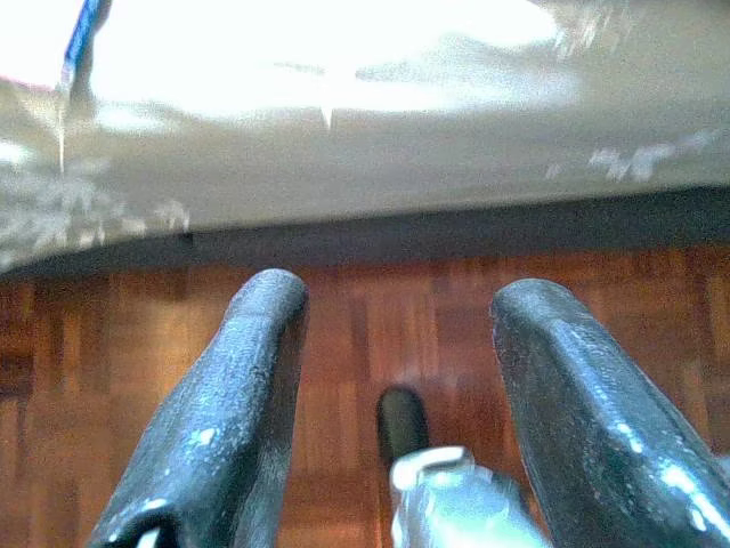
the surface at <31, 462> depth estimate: 711 millimeters
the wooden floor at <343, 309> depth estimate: 711 millimeters
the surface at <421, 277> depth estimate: 710 millimeters
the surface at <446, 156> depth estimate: 342 millimeters
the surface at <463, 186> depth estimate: 380 millimeters
